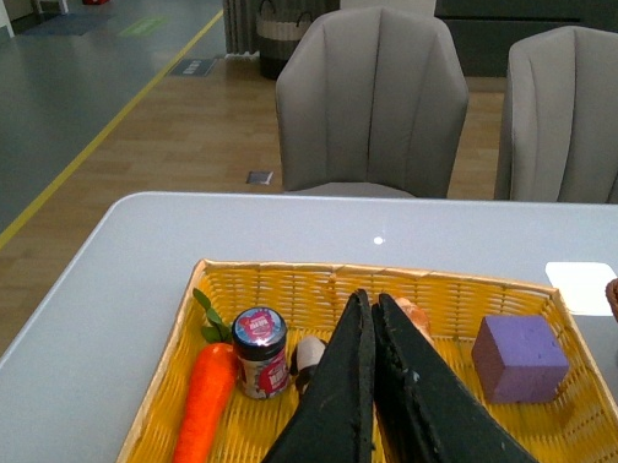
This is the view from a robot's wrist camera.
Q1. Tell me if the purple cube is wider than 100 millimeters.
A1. no

